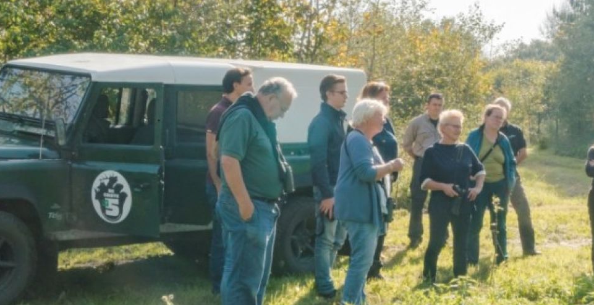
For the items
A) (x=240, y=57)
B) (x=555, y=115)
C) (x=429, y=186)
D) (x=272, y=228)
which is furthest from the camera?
(x=555, y=115)

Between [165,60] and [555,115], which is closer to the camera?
[165,60]

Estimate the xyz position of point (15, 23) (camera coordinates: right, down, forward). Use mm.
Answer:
(-3327, -1529, 11068)

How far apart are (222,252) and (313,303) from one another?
897 millimetres

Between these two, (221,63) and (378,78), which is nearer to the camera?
(221,63)

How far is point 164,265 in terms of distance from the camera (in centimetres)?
953

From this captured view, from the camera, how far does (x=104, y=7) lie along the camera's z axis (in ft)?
39.1

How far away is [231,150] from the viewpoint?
244 inches

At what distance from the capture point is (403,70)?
20.4 meters

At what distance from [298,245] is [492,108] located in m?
2.41

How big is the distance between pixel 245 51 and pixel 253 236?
803cm

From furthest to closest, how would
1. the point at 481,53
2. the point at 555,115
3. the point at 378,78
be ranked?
the point at 555,115 → the point at 481,53 → the point at 378,78

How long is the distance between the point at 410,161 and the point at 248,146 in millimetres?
10549

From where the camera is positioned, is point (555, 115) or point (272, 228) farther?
point (555, 115)

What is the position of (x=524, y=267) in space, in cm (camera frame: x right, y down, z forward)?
(225, 114, 934)

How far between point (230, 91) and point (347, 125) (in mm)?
1555

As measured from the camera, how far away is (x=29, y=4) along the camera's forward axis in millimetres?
11481

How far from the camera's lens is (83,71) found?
26.0ft

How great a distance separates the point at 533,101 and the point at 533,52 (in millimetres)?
42499

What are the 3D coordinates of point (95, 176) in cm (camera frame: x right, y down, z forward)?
(-165, 20, 771)

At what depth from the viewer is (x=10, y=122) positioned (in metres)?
8.21

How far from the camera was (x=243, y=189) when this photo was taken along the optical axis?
6.17 m

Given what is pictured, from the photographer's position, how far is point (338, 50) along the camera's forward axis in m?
16.6
